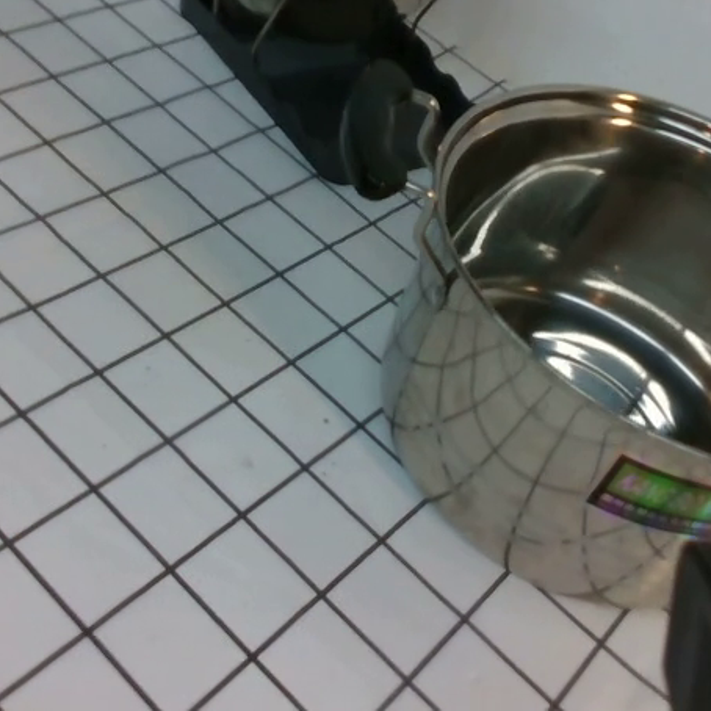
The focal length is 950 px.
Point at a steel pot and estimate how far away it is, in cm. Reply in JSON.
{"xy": [628, 357], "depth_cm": 52.0}
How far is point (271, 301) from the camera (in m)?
0.50
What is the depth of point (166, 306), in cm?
47.5
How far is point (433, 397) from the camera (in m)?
0.40
